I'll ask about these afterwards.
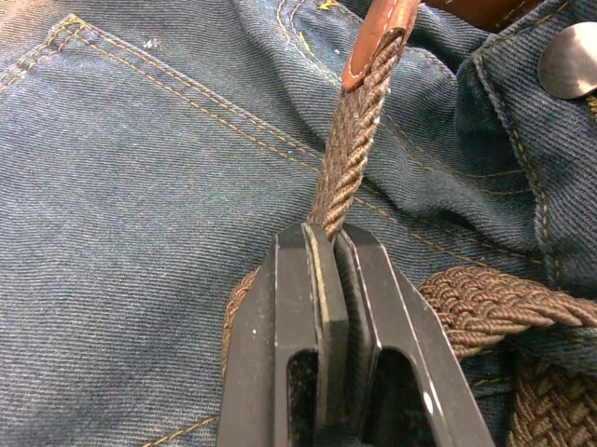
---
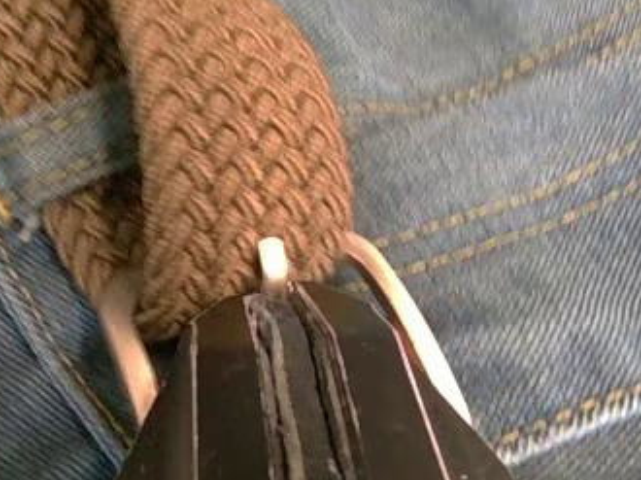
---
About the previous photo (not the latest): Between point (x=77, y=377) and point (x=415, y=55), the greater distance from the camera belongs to point (x=415, y=55).
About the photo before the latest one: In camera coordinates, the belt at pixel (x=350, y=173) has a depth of 8 centimeters.
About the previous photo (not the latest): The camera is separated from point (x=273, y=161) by 13 centimeters.
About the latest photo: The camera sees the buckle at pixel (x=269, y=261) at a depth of 9 centimeters.
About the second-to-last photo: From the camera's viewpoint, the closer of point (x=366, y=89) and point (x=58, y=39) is point (x=366, y=89).
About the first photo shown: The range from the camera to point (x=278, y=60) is 14 centimeters.
